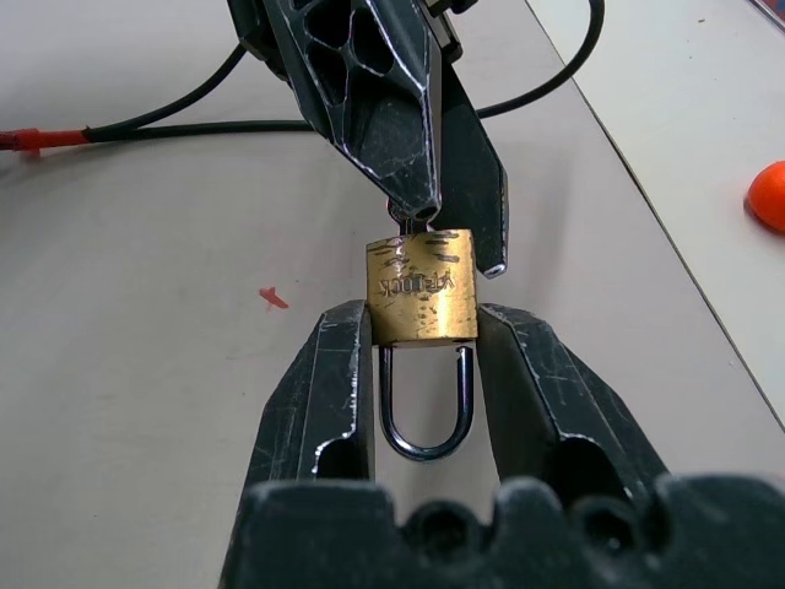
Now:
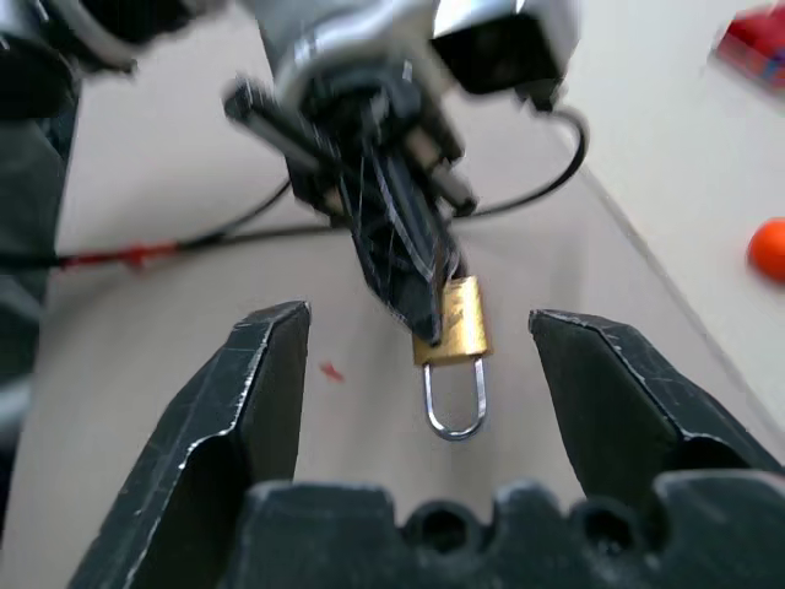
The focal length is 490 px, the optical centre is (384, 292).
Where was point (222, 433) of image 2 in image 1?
on the gripper
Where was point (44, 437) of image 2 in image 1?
out of view
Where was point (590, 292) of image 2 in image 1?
[582, 221]
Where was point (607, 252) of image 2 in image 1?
[603, 177]
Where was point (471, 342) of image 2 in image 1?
moved
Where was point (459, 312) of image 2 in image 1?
moved
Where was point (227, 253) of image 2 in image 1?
[151, 149]
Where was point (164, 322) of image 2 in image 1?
[66, 228]
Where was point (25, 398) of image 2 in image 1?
out of view
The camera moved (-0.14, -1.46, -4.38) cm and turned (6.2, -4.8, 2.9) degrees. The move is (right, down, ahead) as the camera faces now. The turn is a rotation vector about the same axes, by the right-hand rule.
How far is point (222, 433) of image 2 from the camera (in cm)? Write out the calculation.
Match in image 1: it moves with the camera, so can't triangulate
Depth ≈ 6.0 cm
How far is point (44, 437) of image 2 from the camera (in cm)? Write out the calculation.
Match in image 1: out of view, so can't triangulate
Depth ≈ 23.8 cm
